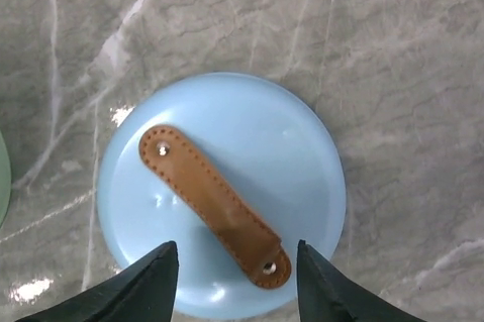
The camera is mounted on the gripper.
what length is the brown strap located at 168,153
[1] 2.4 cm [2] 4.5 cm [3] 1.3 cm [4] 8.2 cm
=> 4
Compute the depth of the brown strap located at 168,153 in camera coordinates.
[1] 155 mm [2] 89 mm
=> 1
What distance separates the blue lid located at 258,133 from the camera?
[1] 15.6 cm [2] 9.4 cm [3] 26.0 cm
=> 1
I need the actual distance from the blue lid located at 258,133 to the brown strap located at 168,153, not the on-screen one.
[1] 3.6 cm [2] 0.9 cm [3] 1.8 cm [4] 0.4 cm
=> 1
